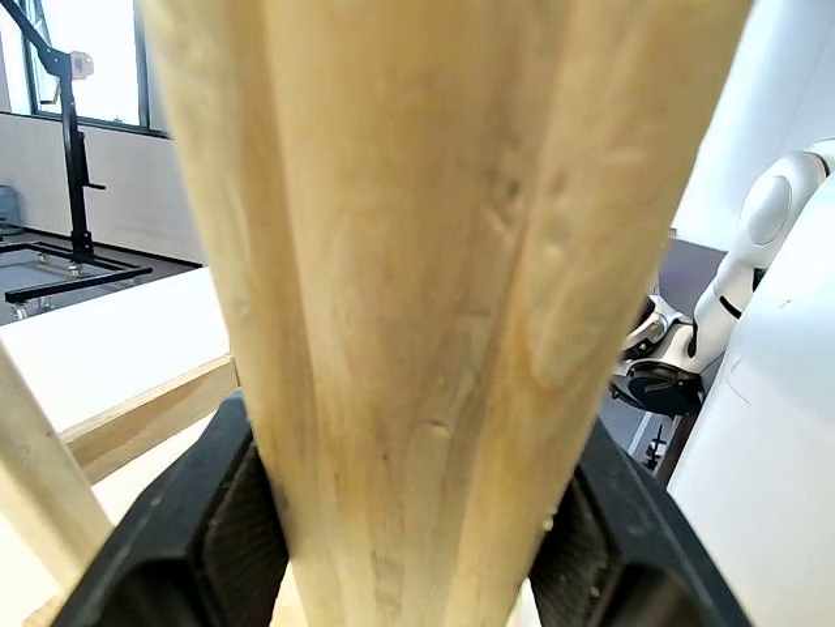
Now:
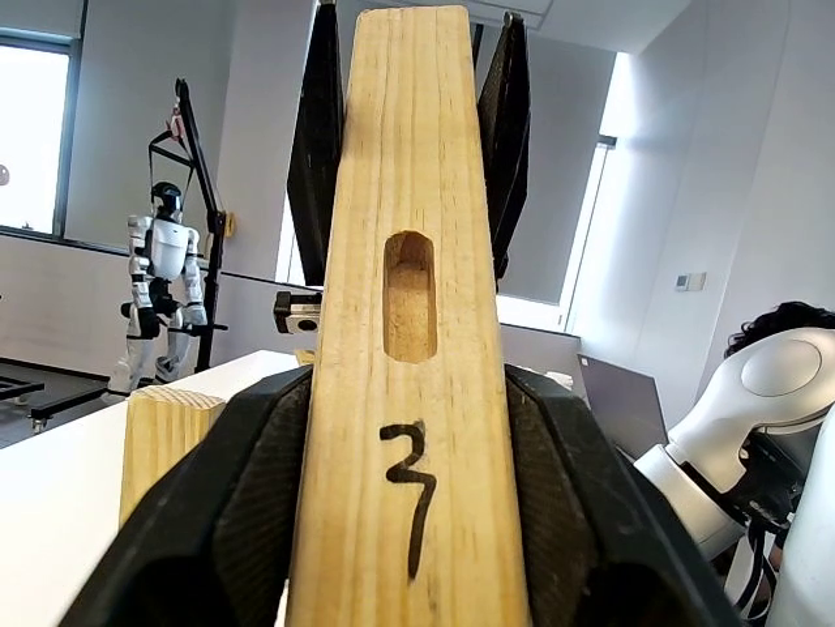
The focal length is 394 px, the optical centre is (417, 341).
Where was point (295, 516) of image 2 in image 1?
on the gripper
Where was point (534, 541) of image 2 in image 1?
on the gripper
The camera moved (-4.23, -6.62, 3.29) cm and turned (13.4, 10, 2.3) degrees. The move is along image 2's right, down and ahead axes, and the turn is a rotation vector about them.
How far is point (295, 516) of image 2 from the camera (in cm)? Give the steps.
Same point in image 1: it moves with the camera, so can't triangulate
Depth ≈ 7.0 cm
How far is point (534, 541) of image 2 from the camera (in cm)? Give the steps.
Same point in image 1: it moves with the camera, so can't triangulate
Depth ≈ 6.8 cm
